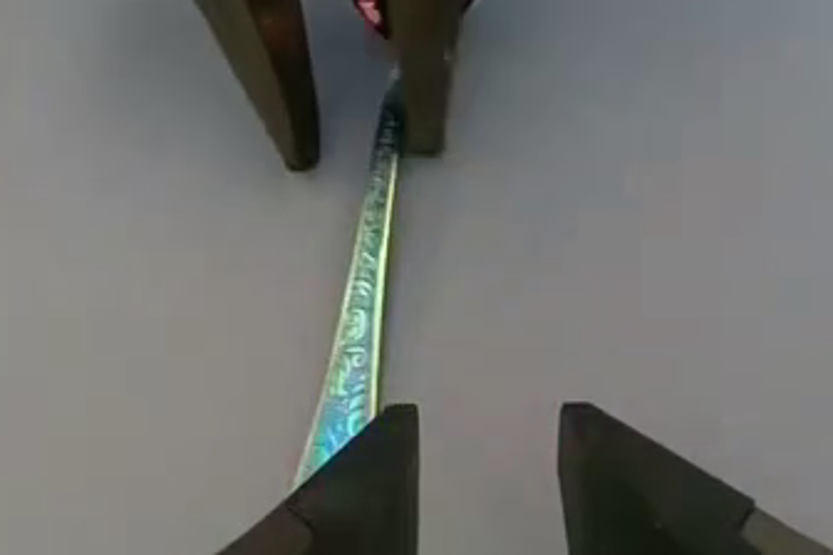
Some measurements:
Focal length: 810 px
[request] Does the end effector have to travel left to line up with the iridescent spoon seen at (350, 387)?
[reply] yes
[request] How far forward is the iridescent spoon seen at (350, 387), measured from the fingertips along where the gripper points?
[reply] 5.5 cm more.
